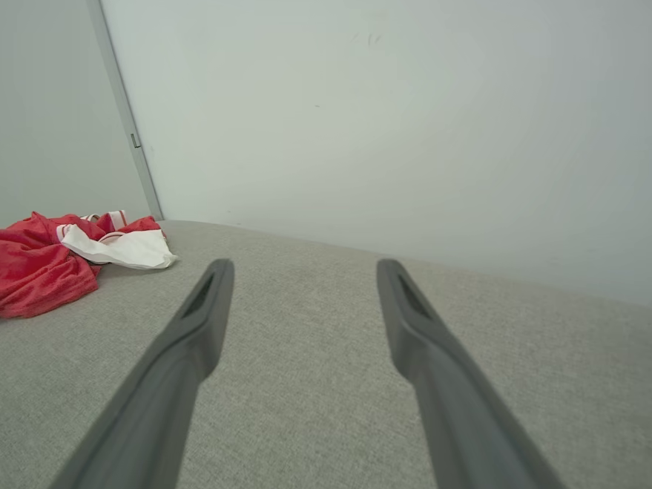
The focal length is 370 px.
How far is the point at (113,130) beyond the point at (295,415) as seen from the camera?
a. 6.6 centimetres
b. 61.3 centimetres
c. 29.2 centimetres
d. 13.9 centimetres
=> b.
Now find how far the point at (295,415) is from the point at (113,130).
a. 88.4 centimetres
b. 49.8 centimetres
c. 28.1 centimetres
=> a.
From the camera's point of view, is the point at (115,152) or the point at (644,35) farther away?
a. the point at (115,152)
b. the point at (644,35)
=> a.
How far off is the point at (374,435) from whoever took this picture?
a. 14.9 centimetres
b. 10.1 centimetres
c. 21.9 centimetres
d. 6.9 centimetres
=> c.
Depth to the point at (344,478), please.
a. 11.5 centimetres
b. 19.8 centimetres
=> b.
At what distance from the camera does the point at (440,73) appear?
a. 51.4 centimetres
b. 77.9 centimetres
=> a.
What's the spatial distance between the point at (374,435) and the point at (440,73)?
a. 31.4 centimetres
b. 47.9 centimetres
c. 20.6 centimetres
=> b.
